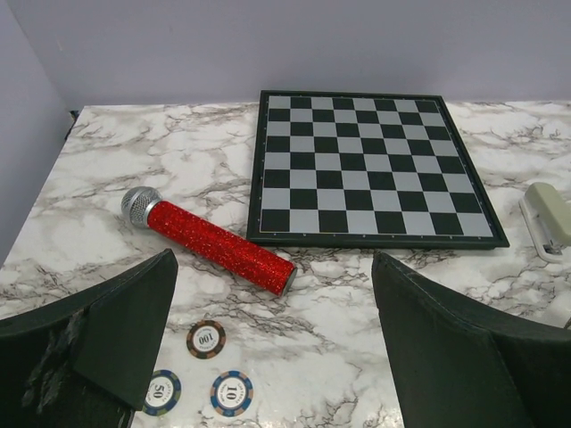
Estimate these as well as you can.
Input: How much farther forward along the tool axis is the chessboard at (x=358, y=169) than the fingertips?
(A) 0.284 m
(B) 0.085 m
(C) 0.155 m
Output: (A)
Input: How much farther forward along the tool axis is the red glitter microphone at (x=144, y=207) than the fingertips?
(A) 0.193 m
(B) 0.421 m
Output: (A)
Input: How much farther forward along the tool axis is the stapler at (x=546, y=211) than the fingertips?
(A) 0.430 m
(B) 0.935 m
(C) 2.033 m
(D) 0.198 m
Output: (D)
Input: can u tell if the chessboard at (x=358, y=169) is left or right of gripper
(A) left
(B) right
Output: (B)
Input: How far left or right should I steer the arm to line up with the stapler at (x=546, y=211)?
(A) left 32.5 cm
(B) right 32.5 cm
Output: (B)
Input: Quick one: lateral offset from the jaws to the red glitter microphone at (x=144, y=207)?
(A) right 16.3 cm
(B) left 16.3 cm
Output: (B)
